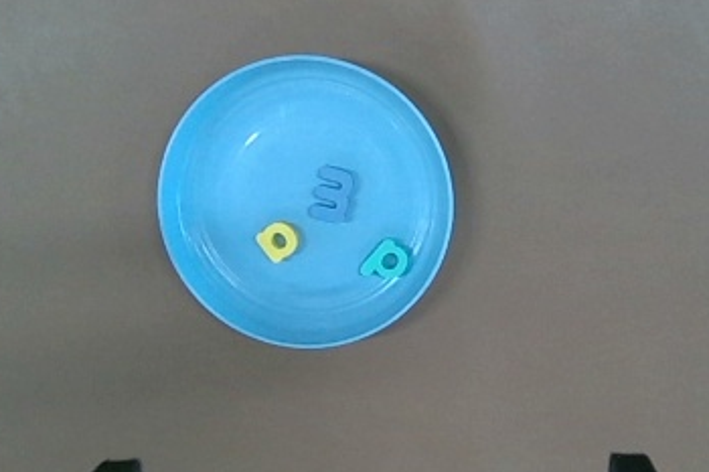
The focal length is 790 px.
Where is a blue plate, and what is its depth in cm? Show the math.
Position in the image: (298, 140)
Edge pixels: (159, 201), (452, 201)
Apparent span = 452 - 159 = 293 px
Actual span ~ 19.7 cm
Distance = focal length * actual span / apparent span = 790 * 19.7 / 293 = 53.1 cm
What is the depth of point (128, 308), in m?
0.56
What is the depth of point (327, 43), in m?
0.53
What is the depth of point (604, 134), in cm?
53.5
